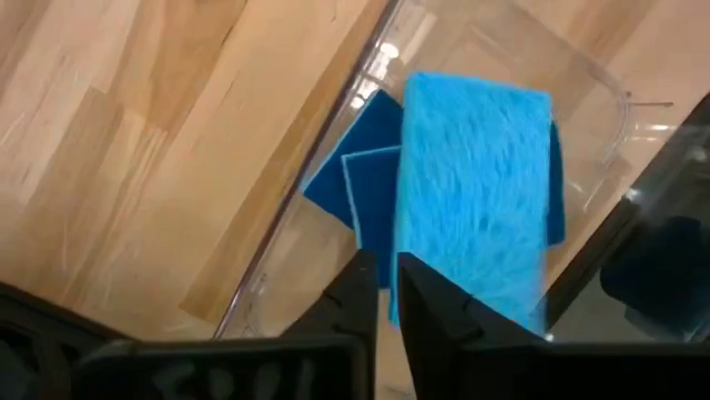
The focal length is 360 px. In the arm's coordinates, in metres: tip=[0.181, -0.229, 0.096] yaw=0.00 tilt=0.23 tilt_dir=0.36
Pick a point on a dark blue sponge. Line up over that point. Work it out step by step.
Dark blue sponge: at (355, 190)
Going straight down, the gripper lands at: (354, 212)
Gap right in the picture ≈ 0.001 m
Gap up in the picture ≈ 0.010 m
Picture right, in the arm's axes = (cos(yaw), sin(yaw)) = (cos(0.00), sin(0.00)) = (1.000, 0.000)
Picture up, in the arm's axes = (-sin(yaw), cos(yaw)) = (0.000, 1.000)
Move = gap right × picture right + gap up × picture up = 0.001 × (1.000, 0.000) + 0.010 × (0.000, 1.000) = (0.001, 0.010) m
New position = tip + move = (0.181, -0.229) + (0.001, 0.010) = (0.182, -0.219) m
Distance to move = √(0.001² + 0.010²) = 0.010 m
Lined up before moving (within 0.02 m)? 0.010 < 0.02, so yes
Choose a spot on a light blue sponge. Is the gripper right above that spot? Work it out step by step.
Light blue sponge: at (477, 190)
Going straight down, the gripper lands at: (354, 212)
Gap right in the picture ≈ 0.043 m
Gap up in the picture ≈ 0.015 m
Picture right, in the arm's axes = (cos(yaw), sin(yaw)) = (cos(0.00), sin(0.00)) = (1.000, 0.000)
Picture up, in the arm's axes = (-sin(yaw), cos(yaw)) = (0.000, 1.000)
Move = gap right × picture right + gap up × picture up = 0.043 × (1.000, 0.000) + 0.015 × (0.000, 1.000) = (0.043, 0.015) m
New position = tip + move = (0.181, -0.229) + (0.043, 0.015) = (0.224, -0.214) m
Distance to move = √(0.043² + 0.015²) = 0.046 m
Lined up (within 0.02 m)? 0.046 ≥ 0.02, so no
